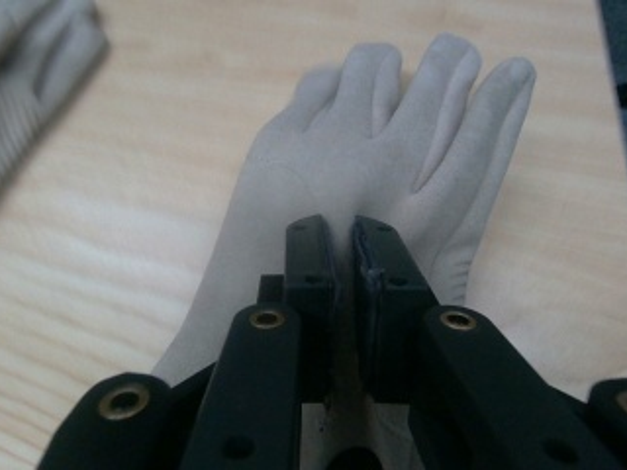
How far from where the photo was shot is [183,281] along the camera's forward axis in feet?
0.471

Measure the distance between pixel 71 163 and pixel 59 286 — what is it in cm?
5.7

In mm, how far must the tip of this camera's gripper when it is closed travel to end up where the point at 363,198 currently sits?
19

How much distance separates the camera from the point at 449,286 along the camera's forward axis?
4.98 inches

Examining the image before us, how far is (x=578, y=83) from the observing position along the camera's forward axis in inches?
8.14

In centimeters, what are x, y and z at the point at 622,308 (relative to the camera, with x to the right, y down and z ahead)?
(10.1, 2.4, 14.4)

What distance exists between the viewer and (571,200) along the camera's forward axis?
0.167m

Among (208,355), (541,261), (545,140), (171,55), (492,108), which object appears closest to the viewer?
(208,355)

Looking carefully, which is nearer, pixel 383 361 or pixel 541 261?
pixel 383 361

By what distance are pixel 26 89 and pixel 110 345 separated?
11.9cm

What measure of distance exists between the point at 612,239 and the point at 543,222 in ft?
0.079

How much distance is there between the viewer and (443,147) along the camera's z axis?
0.414ft

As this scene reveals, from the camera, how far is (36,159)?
0.557 feet

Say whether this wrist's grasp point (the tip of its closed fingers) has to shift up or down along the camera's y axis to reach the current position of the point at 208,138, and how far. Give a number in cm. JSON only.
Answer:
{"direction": "up", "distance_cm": 4.8}

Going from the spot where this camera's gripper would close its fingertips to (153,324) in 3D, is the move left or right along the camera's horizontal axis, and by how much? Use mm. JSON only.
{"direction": "left", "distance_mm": 55}

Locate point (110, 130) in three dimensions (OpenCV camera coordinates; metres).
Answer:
(-0.088, -0.046, 0.181)

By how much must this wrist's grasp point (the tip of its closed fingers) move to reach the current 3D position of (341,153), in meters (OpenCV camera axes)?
(0.004, -0.028, 0.003)

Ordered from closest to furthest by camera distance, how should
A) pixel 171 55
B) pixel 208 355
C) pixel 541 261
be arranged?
1. pixel 208 355
2. pixel 541 261
3. pixel 171 55

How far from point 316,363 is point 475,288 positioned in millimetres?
89

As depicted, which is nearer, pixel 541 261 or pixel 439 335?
pixel 439 335

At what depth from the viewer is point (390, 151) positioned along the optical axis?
117 mm

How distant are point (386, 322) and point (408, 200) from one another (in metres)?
0.048

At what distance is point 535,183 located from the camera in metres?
0.172

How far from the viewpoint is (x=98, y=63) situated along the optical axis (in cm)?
20.4

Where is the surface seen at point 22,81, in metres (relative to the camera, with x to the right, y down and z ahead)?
(-0.123, -0.065, 0.173)

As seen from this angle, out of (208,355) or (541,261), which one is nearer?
(208,355)
